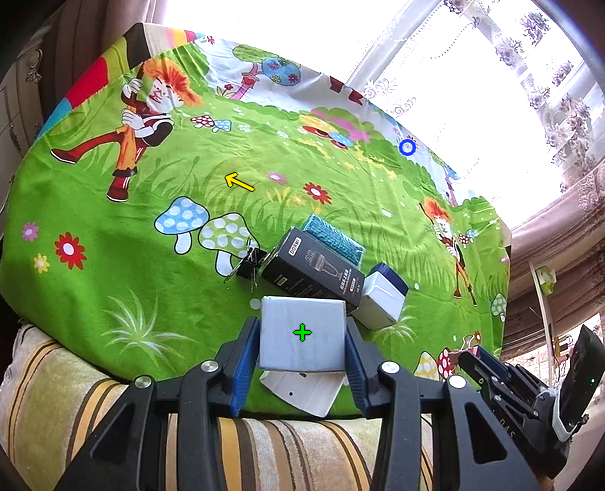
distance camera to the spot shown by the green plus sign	10.0 centimeters
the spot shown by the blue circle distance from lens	51.3 centimeters
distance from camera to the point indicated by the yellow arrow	24.6 centimeters
